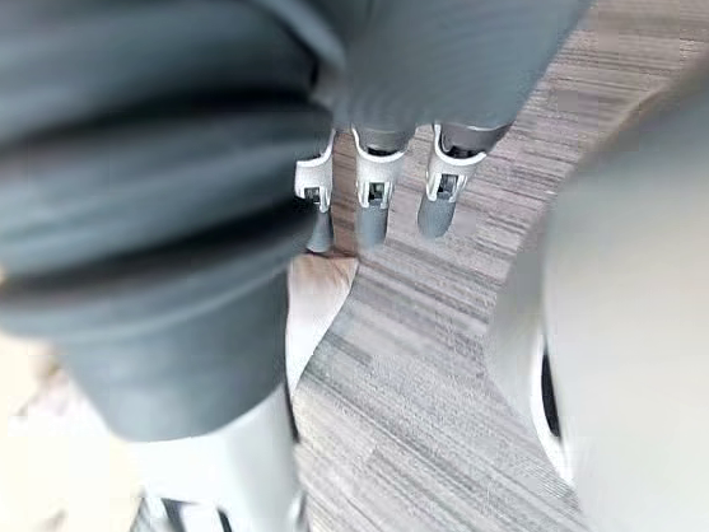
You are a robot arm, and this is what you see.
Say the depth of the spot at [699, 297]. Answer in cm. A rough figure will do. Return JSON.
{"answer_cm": 7}
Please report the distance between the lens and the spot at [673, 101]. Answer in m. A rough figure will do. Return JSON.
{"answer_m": 0.08}
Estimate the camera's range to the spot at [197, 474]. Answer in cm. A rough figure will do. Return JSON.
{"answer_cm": 7}
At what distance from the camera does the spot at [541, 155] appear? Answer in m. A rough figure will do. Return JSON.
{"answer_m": 0.56}
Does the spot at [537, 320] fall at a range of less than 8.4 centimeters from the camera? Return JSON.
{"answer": false}
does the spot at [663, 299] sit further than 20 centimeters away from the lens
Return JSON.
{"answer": false}
